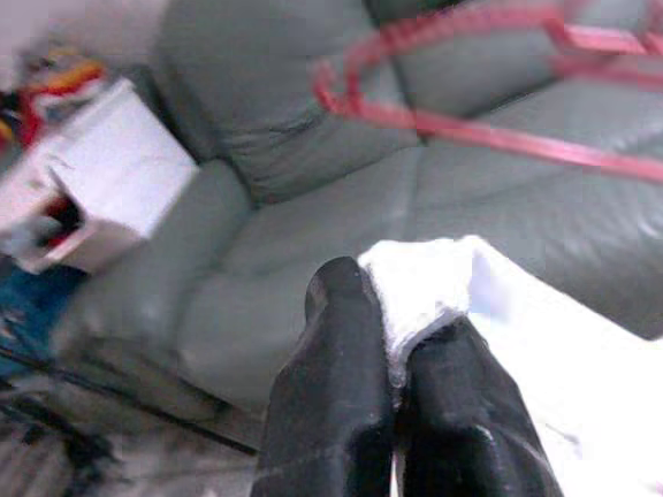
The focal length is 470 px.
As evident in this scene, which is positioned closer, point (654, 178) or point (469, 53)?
point (654, 178)

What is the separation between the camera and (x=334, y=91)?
1064 mm

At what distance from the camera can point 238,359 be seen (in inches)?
35.28

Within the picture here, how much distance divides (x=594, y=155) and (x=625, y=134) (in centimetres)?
5.8

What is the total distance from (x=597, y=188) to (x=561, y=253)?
0.123 metres

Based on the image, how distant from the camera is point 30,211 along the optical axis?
3.223 ft

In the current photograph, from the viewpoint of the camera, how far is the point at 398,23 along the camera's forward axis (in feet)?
3.378

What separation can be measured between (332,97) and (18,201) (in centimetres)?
70.8

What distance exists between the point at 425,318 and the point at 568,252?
0.625 m

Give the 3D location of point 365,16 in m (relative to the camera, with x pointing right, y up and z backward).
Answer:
(0.076, 0.520, -1.043)

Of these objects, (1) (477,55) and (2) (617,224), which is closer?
(2) (617,224)

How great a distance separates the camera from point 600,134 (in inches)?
28.91

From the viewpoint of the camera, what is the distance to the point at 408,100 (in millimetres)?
1051

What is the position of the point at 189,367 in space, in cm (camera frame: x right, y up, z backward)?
(-30.2, -25.3, -98.3)

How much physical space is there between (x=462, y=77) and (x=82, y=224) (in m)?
0.910

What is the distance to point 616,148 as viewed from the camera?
2.305ft

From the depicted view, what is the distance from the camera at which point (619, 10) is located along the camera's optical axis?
851 millimetres

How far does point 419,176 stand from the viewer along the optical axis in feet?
3.022

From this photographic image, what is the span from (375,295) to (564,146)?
0.799m

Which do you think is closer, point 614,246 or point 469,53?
point 614,246

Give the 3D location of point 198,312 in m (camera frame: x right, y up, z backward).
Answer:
(-0.277, -0.133, -0.967)
